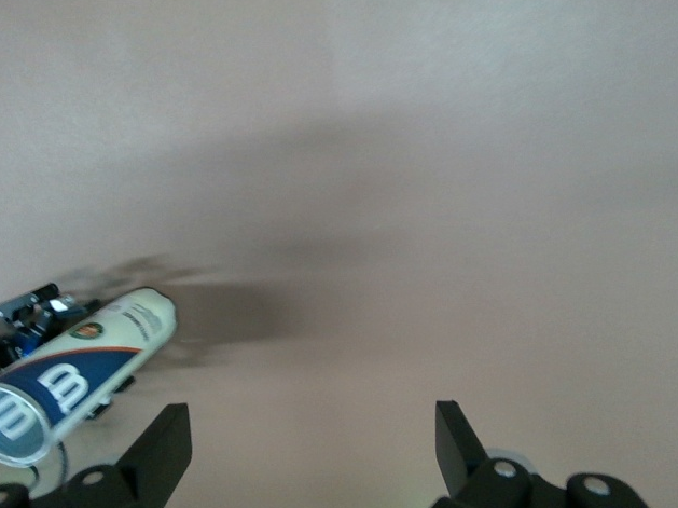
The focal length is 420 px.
Can you measure the surface at [656, 211] to the surface at [555, 258] in inches?
Answer:
4.0
closer one? the surface at [327, 330] / the surface at [555, 258]
Answer:
surface at [555, 258]
Depth to the surface at [475, 406], please. Give it in inches.
Answer:
20.2
Tell me if the surface at [399, 430] is beyond 48 inches from the camera. Reply YES or NO.
Answer:
NO
what depth is the surface at [90, 280] at
Give it in inches.
Answer:
20.5
So how far is the surface at [90, 280] from the surface at [387, 311] in inches?
Answer:
14.6
